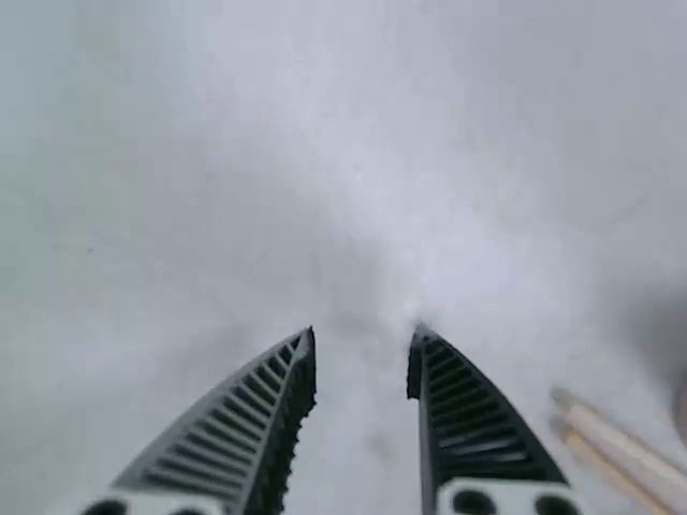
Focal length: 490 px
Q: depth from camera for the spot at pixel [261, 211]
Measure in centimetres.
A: 14.5
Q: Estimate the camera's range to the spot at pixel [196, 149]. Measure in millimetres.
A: 143
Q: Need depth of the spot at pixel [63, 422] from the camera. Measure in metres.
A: 0.149
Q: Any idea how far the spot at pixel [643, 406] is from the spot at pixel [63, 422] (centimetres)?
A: 17.9
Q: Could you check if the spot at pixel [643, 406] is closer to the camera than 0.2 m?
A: yes
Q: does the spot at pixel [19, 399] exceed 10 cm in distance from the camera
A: yes
